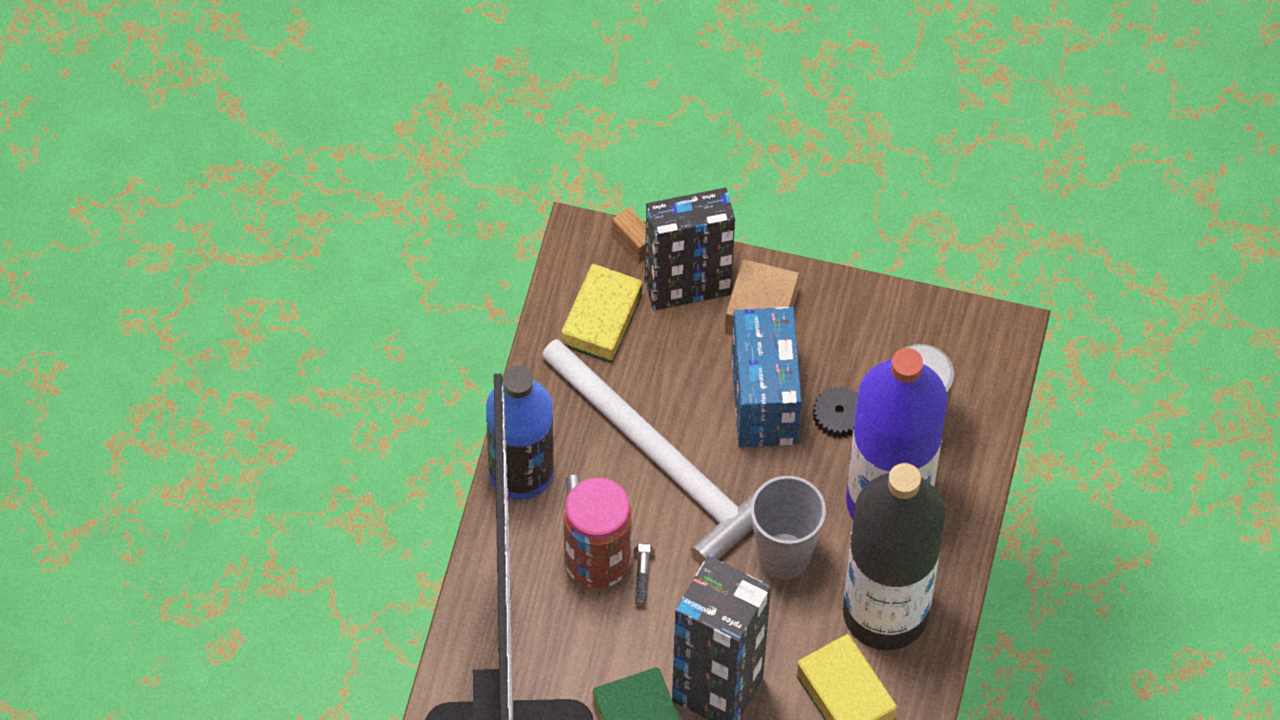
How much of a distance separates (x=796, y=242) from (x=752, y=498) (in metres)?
0.976

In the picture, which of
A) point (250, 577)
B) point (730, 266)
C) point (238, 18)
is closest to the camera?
point (730, 266)

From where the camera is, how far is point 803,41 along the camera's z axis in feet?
18.324

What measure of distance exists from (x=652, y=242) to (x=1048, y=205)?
3.510 ft

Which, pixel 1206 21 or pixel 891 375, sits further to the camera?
pixel 1206 21

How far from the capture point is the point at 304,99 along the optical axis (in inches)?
218.10

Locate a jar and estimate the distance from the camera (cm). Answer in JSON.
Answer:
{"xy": [597, 533], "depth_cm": 438.7}

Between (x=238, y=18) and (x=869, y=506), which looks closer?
(x=869, y=506)

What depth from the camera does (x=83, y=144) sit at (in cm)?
550.7

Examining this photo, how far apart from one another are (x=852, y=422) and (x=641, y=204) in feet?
3.157

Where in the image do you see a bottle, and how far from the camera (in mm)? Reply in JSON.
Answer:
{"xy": [896, 421], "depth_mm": 4313}

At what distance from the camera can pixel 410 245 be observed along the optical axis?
5446 mm

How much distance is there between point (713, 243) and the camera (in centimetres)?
454.6

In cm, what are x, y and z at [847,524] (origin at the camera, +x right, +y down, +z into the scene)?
(21.3, 16.9, 453.7)

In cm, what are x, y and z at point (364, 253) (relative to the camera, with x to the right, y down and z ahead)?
(-33.9, -13.1, 544.0)

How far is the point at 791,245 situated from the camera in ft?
17.882

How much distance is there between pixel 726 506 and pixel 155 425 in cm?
105.7

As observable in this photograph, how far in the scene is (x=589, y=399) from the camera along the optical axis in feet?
15.040

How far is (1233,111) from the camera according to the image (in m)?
5.544
